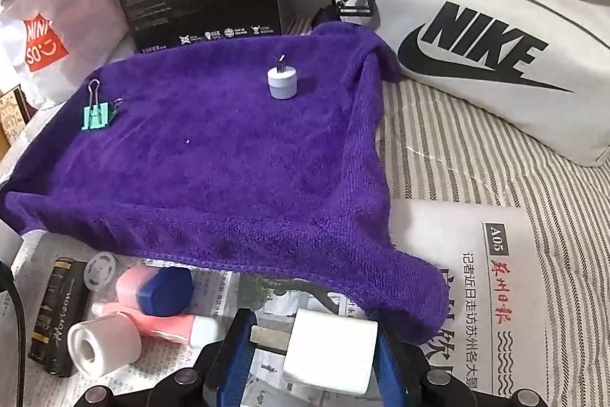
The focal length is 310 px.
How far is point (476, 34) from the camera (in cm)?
16.8
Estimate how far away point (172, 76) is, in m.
0.275
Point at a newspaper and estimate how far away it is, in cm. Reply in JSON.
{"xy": [459, 349], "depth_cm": 13.4}
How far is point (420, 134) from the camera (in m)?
0.215
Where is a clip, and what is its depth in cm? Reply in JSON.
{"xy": [95, 115], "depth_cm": 24.9}
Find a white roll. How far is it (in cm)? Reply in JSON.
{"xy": [103, 343], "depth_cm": 11.4}
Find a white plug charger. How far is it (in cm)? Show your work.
Pixel: (331, 351)
Edge pixels: (287, 345), (373, 360)
Size in the image = sqrt((373 - 287)^2 + (360 - 345)^2) = 87 px
True size: about 2.9 cm
Depth = focal length * true size / size in the image = 310 * 2.9 / 87 = 10.3 cm
